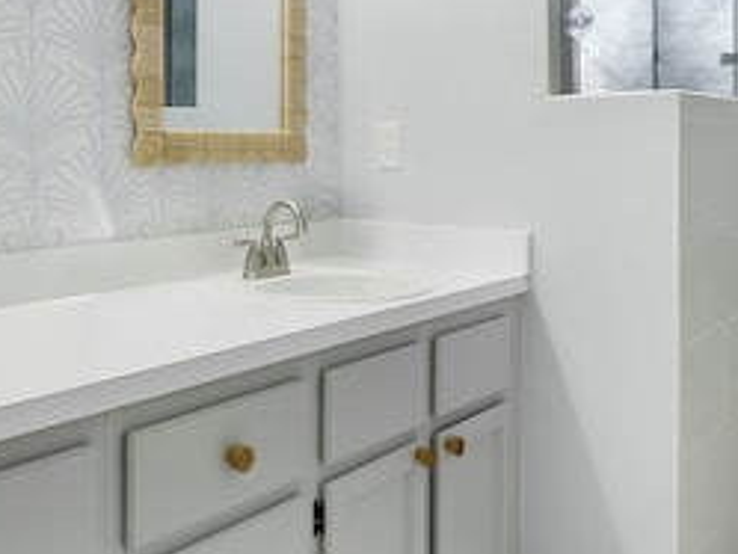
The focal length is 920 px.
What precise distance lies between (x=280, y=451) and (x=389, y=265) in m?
0.96

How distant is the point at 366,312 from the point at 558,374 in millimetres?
805

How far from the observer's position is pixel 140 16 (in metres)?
1.91

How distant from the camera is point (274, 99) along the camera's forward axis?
2.37 m

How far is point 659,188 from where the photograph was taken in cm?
217

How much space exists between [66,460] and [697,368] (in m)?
1.62

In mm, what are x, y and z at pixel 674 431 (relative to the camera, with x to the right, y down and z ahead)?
(653, 326, 2223)

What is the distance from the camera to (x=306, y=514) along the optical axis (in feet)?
5.42

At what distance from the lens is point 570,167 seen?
2263 mm

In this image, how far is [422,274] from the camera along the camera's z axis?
2282 millimetres

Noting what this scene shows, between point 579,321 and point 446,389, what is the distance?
437mm

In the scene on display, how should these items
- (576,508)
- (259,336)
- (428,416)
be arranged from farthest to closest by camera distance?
(576,508)
(428,416)
(259,336)

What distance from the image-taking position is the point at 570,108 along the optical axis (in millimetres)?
2244

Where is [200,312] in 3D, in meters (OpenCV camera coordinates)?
(-0.32, 0.06, 1.70)

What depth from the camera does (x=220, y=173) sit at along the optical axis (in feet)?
7.26

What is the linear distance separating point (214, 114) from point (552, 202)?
33.1 inches

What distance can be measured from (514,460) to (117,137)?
123 cm

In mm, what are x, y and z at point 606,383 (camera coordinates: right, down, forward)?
(528, 234, 2286)

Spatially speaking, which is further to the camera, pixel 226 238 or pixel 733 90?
pixel 733 90

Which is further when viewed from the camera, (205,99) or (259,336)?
(205,99)

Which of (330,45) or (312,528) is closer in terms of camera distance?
(312,528)

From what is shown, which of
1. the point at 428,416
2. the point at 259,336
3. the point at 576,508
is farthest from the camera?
the point at 576,508

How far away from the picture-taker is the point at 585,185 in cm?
225
